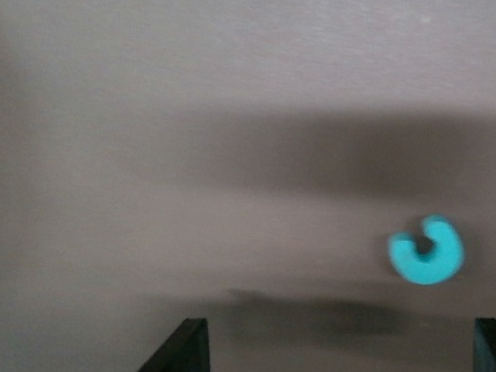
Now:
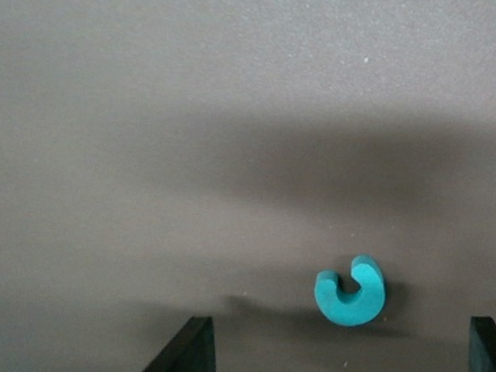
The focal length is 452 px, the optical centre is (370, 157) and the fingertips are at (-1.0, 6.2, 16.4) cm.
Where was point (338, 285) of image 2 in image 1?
[415, 244]
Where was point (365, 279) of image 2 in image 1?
[439, 237]
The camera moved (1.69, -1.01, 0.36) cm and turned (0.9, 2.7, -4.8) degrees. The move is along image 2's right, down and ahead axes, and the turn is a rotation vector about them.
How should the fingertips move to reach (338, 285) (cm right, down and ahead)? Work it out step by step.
Same point in image 1: (415, 244)
Lens distortion: small
Corrected for the turn = (415, 244) rotated by (-0.9, -2.7, 4.8) degrees = (386, 254)
Parallax in x = 386 - 338 = 48 px
Pixels from centre = 386 - 370 = 16 px
Depth = (focal length * move right - pixels from centre * move ahead) / parallax = (452 * 1.69 - 16 * 0.36) / 48 = (763.88 - 5.76) / 48 = 758.12 / 48 = 15.8 cm
Right of the camera = (x - centre x) * depth / focal length = (338 - 370) * 15.8 / 452 = -1.1 cm
Down from the camera = (y - centre y) * depth / focal length = (285 - 157) * 15.8 / 452 = 4.5 cm
Offset = (right, down, depth) - fingertips = (-1.1, 4.5, 15.8) - (-1.0, 6.2, 16.4) = (-0.1, -1.7, -0.6) cm
Between the fingers? maybe
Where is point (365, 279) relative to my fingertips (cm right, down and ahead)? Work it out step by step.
Same point in image 1: (439, 237)
Lens distortion: small
Corrected for the turn = (439, 237) rotated by (-0.9, -2.7, 4.8) degrees = (410, 248)
Parallax in x = 410 - 365 = 45 px
Pixels from centre = 410 - 370 = 40 px
Depth = (focal length * move right - pixels from centre * move ahead) / parallax = (452 * 1.69 - 40 * 0.36) / 45 = (763.88 - 14.4) / 45 = 749.48 / 45 = 16.7 cm
Right of the camera = (x - centre x) * depth / focal length = (365 - 370) * 16.7 / 452 = -0.2 cm
Down from the camera = (y - centre y) * depth / focal length = (279 - 157) * 16.7 / 452 = 4.5 cm
Offset = (right, down, depth) - fingertips = (-0.2, 4.5, 16.7) - (-1.0, 6.2, 16.4) = (0.8, -1.7, 0.3) cm
Between the fingers? maybe
